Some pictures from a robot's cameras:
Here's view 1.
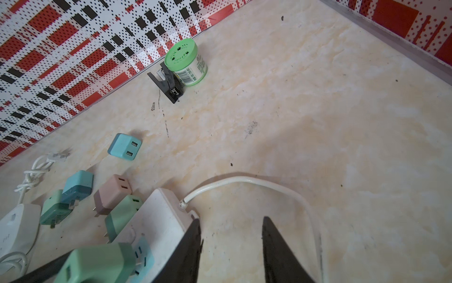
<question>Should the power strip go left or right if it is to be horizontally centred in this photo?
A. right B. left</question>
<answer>A</answer>
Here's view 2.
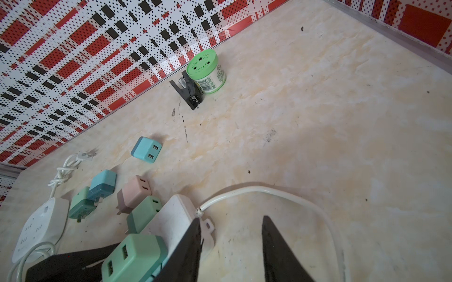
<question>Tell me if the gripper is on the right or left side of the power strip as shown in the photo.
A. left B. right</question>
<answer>B</answer>
